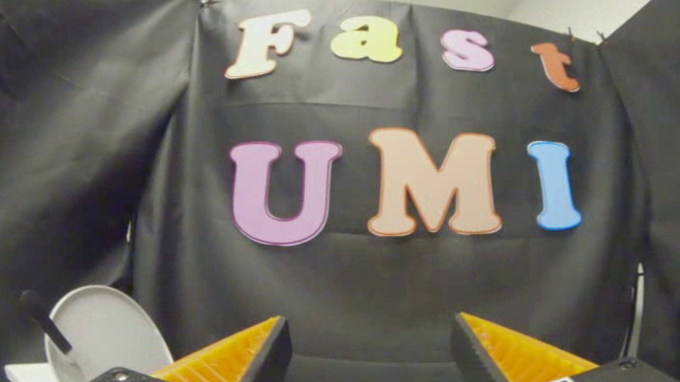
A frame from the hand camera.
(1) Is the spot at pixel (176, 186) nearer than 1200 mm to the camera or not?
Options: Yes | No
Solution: Yes
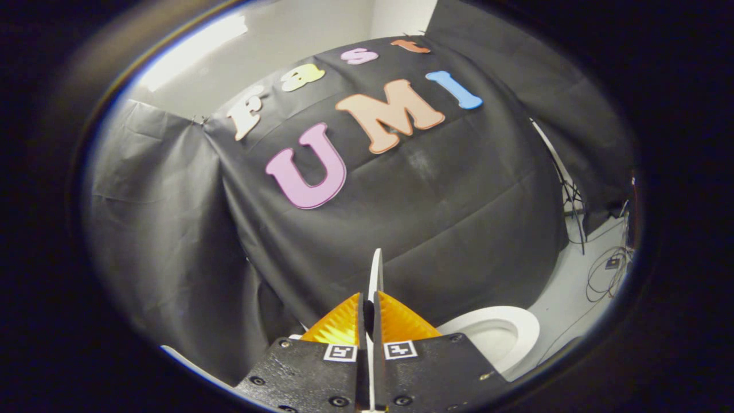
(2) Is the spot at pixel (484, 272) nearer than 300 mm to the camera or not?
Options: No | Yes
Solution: No
